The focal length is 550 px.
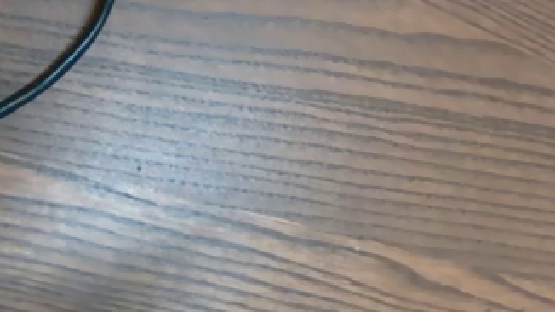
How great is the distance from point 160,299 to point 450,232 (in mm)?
150

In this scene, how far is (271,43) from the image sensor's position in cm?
24.5

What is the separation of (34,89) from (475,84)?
0.214m

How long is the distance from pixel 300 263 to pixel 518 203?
0.135m

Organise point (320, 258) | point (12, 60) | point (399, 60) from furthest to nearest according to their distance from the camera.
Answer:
1. point (399, 60)
2. point (320, 258)
3. point (12, 60)

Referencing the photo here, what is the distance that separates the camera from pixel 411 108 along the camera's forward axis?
0.276 meters

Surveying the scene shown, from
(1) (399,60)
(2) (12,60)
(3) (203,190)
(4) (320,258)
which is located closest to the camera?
(2) (12,60)

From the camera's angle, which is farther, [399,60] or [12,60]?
[399,60]

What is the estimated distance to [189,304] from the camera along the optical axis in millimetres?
222

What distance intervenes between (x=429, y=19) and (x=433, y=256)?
0.118 meters

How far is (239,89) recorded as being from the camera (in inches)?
9.33

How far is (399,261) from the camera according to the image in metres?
0.268

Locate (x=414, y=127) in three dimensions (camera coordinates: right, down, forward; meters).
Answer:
(0.066, -0.014, 0.276)

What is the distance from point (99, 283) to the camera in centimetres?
20.7

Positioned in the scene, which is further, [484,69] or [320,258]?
[484,69]

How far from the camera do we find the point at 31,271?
0.645 ft

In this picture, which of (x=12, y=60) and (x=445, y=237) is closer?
(x=12, y=60)

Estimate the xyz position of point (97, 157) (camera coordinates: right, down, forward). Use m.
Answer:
(-0.069, 0.001, 0.210)

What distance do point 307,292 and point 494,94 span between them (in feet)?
0.483

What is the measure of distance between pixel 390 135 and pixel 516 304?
12.1 cm

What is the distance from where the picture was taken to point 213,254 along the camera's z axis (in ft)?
0.747

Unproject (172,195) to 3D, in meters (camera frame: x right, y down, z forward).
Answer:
(-0.043, 0.016, 0.222)

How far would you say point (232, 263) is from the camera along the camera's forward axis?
0.231 m
